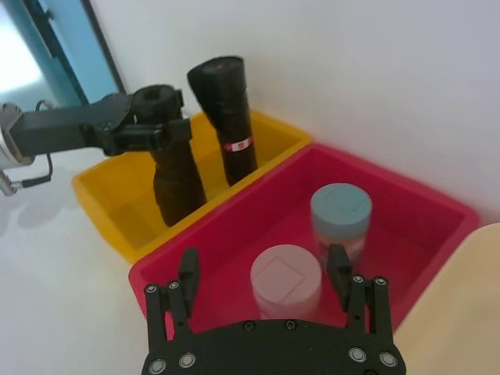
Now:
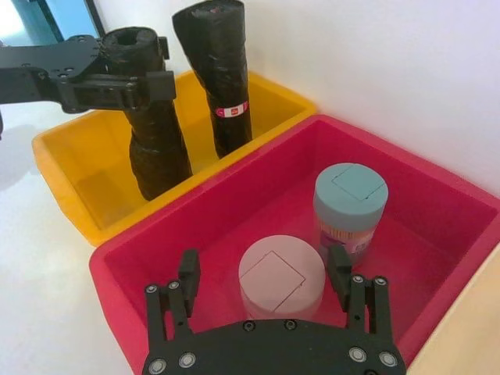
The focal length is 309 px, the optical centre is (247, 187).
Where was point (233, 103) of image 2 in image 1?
[239, 139]
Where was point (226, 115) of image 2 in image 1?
[233, 149]
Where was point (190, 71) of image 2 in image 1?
[201, 113]
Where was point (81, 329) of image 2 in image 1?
[119, 338]
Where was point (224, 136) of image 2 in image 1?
[233, 167]
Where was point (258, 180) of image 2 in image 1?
[264, 202]
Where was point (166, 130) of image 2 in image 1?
[184, 164]
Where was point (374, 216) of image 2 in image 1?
[361, 225]
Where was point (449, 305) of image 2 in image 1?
[422, 291]
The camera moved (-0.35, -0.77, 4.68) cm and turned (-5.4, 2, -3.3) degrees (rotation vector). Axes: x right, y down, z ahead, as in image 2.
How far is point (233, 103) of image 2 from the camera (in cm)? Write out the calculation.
Match in image 1: (239, 139)
Lens distortion: small
Corrected for the turn = (239, 139) rotated by (5.4, -2, 3.3) degrees = (232, 108)
Disparity in y = 108 - 103 = 5 px, too small to triangulate
Depth ~ 29.8 cm
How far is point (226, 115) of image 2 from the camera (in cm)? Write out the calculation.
Match in image 1: (233, 149)
Lens distortion: small
Corrected for the turn = (233, 149) rotated by (5.4, -2, 3.3) degrees = (225, 118)
Disparity in y = 118 - 115 = 3 px, too small to triangulate
Depth ~ 30.6 cm
